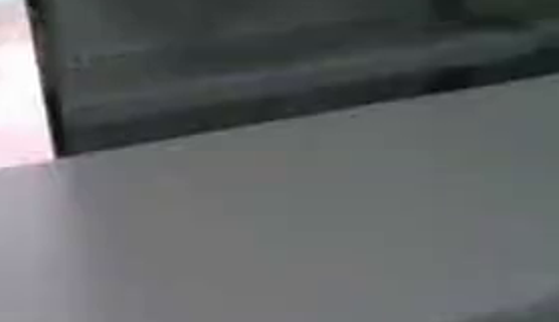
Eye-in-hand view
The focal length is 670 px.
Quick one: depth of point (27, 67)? 1.58 m.
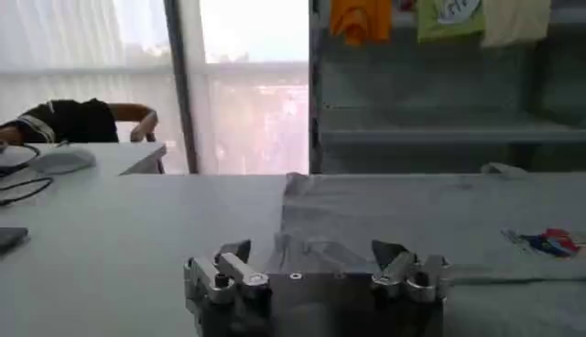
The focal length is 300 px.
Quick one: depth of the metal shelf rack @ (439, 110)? 1.30 m.
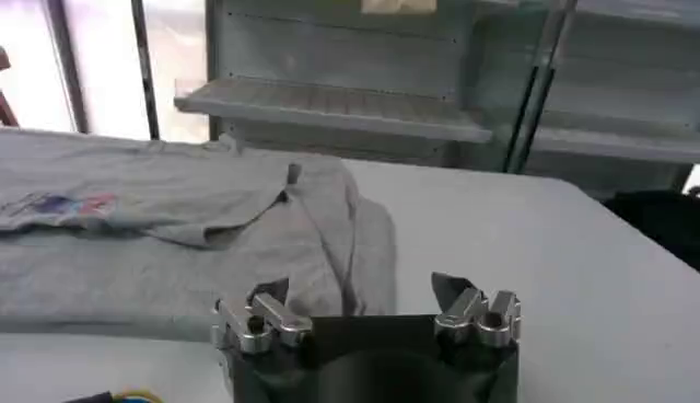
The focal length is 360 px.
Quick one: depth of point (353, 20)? 1.25 m.
